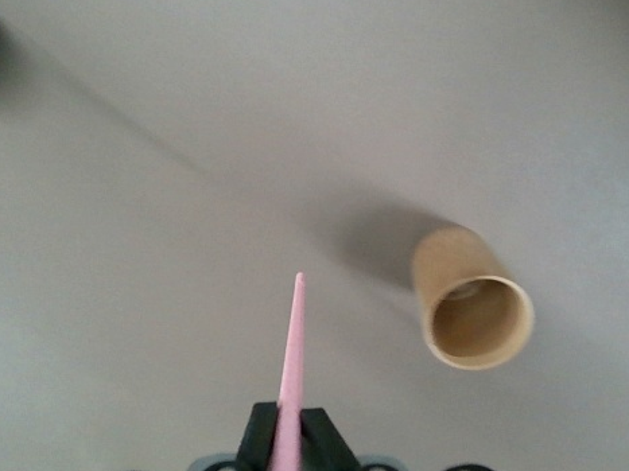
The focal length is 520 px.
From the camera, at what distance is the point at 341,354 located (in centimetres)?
54.9

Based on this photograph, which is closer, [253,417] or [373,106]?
[253,417]

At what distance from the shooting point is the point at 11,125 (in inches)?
19.92

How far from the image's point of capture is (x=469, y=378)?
54.5 cm

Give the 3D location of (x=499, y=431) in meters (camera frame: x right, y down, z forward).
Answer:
(0.203, 0.216, 0.562)

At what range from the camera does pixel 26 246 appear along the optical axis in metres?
0.544

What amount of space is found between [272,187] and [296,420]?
0.364 metres

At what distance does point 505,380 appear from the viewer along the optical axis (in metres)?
0.541

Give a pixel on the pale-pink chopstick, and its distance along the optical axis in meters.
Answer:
(291, 385), 0.172 meters

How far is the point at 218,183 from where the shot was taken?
505mm

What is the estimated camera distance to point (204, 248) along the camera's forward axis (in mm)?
527

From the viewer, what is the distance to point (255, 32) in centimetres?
46.0

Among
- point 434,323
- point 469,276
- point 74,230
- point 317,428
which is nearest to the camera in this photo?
point 317,428

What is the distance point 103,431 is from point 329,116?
44.7cm

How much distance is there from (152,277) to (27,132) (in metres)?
0.182

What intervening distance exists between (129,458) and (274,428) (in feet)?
1.834

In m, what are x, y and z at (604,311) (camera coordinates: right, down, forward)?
(0.290, 0.076, 0.508)

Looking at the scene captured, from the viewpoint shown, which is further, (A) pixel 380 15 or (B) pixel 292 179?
(B) pixel 292 179
